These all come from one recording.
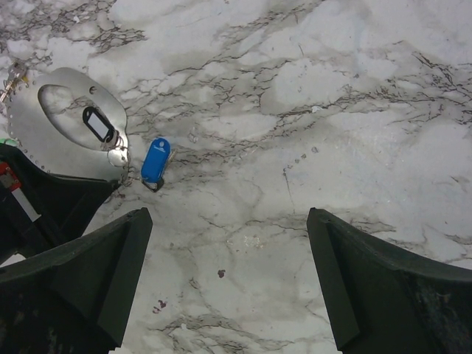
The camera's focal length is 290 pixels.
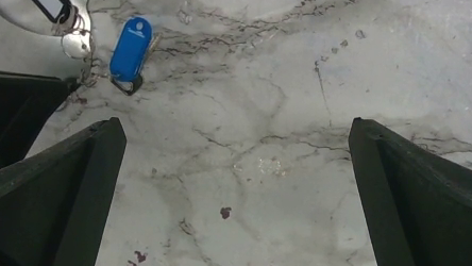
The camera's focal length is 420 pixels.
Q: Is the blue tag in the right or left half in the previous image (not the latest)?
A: Left
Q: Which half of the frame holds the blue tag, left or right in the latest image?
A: Left
